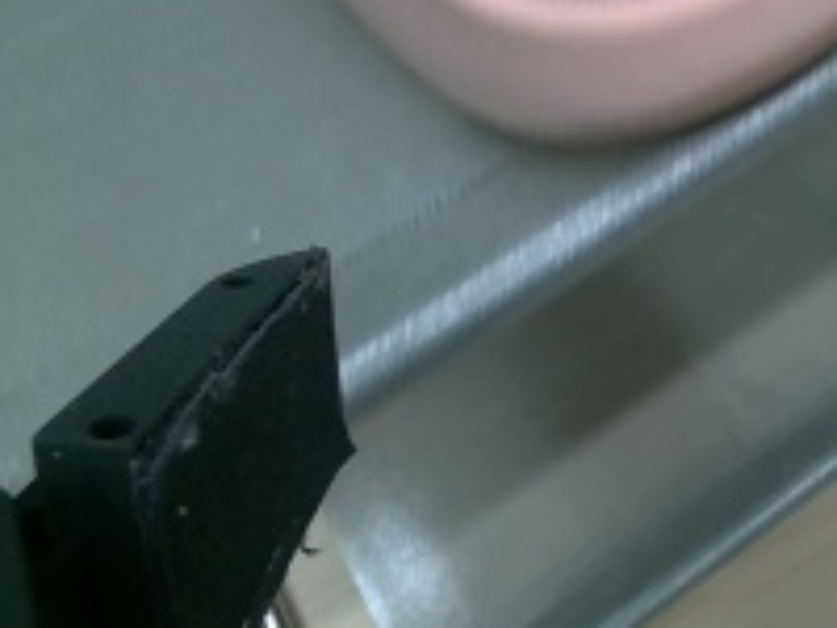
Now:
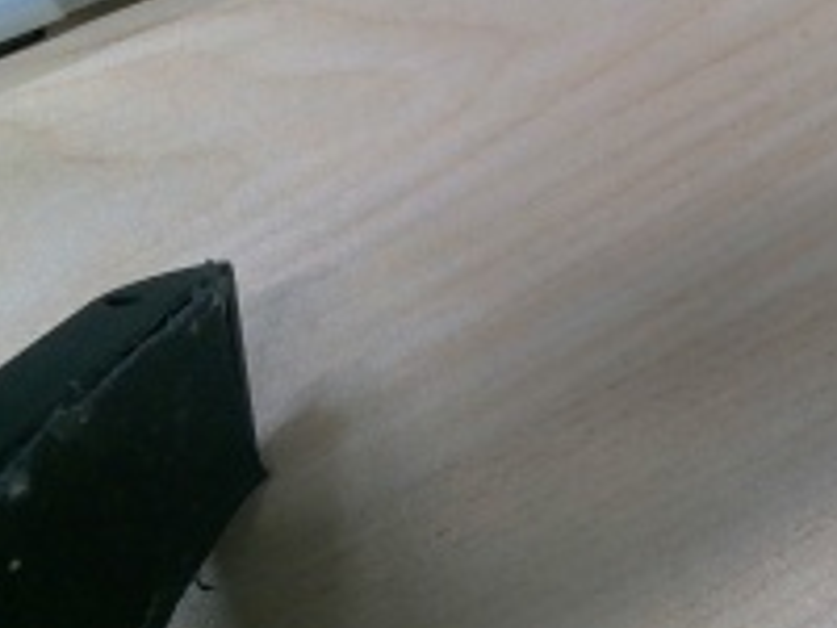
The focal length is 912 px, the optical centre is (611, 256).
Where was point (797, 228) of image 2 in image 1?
out of view
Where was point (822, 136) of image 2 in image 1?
out of view
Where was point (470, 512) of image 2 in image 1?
out of view
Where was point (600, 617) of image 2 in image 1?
out of view
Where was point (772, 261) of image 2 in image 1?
out of view
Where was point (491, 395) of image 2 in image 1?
out of view
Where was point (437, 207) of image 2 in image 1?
out of view
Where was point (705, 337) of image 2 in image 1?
out of view
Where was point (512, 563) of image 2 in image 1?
out of view
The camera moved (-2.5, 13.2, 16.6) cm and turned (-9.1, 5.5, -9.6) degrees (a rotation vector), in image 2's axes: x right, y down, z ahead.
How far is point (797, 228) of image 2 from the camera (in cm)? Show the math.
Same point in image 1: out of view, so can't triangulate
Depth by eye ~ 11.4 cm
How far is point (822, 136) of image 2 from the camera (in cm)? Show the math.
Same point in image 1: out of view, so can't triangulate
Depth by eye ~ 11.9 cm
